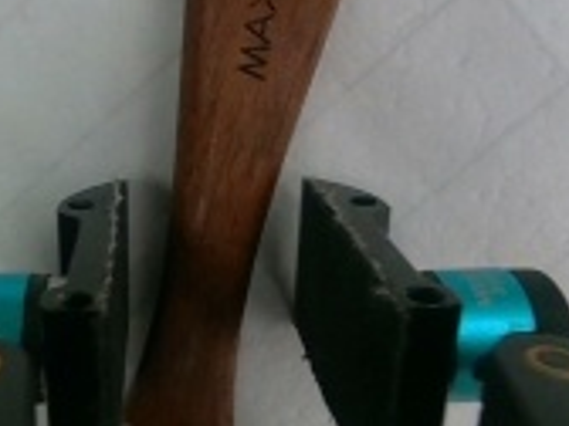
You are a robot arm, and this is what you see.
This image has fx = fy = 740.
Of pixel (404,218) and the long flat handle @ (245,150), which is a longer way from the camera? Pixel (404,218) is the farther one.
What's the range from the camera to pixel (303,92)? Somewhere near 9.4 cm.
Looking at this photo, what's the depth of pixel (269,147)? Its depth is about 9.1 cm.
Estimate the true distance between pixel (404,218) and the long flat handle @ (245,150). 3.2 cm or so.
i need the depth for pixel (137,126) Pixel (137,126) sits about 10.4 cm away.
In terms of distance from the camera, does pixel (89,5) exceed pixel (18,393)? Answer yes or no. Yes
